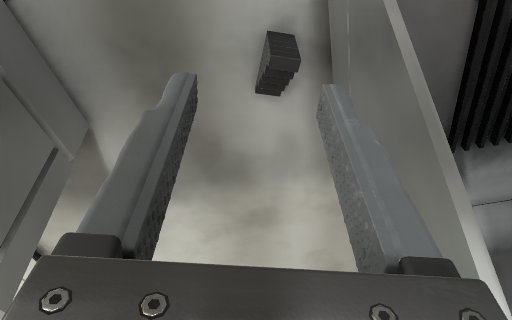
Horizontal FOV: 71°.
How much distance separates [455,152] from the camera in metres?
0.314

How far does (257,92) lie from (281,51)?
0.064 metres

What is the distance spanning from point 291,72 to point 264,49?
3.5 centimetres

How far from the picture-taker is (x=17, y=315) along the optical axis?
0.053 meters

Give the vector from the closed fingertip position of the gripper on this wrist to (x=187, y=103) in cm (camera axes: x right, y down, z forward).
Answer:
(-2.8, 0.8, -2.7)

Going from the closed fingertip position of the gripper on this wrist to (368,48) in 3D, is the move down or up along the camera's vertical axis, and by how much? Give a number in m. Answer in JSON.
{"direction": "up", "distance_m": 0.030}

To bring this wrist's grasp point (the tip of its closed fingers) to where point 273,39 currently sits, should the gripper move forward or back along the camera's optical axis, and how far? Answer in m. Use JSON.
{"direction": "forward", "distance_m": 0.135}

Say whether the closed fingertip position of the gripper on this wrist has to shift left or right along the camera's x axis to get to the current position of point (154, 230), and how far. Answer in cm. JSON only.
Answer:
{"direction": "left", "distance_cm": 2.8}

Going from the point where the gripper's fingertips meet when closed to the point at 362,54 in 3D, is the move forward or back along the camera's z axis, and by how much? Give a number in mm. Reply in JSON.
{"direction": "forward", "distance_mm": 42}

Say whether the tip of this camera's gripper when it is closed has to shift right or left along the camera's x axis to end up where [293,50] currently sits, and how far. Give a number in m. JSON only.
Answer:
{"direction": "right", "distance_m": 0.030}

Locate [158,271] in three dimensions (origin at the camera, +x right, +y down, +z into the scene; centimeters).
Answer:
(-1.7, 1.9, 6.2)

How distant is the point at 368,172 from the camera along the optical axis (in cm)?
10.7

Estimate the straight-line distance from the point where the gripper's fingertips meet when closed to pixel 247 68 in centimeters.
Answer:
18.0

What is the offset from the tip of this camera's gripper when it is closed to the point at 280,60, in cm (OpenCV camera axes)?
(1.8, -4.9, 11.7)

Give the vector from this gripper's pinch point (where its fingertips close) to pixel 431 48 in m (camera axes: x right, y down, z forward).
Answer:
(0.118, -0.046, 0.078)

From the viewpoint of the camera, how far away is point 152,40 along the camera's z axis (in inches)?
12.34

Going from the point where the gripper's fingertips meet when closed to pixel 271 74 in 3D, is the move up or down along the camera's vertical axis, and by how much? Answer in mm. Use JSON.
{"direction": "up", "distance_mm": 42}

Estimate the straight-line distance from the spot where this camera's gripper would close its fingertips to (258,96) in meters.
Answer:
0.196

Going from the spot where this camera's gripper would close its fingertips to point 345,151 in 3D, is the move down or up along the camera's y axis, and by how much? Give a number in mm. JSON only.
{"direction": "down", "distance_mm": 27}

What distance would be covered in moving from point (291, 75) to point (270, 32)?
43 mm
